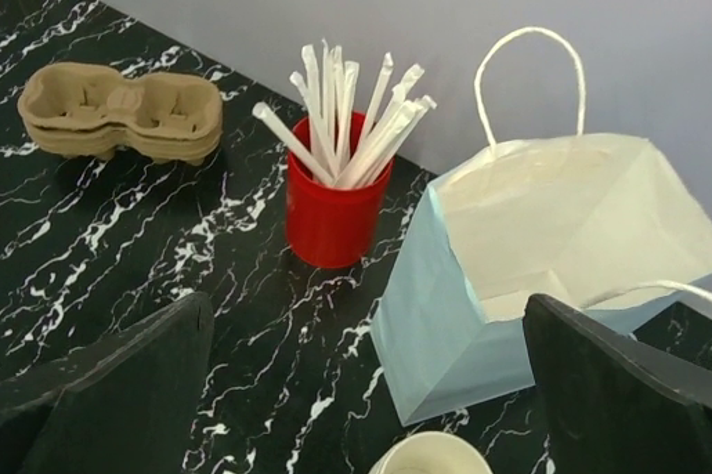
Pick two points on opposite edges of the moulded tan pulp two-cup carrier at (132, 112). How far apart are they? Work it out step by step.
Real size ≈ 22.3 cm
Edge pixels: (18, 106), (221, 118)
Size in pixels = sqrt((221 - 18)^2 + (118 - 106)^2) = 203 px
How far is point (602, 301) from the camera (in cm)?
33.8
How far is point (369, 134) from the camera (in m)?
0.562
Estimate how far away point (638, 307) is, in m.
0.354
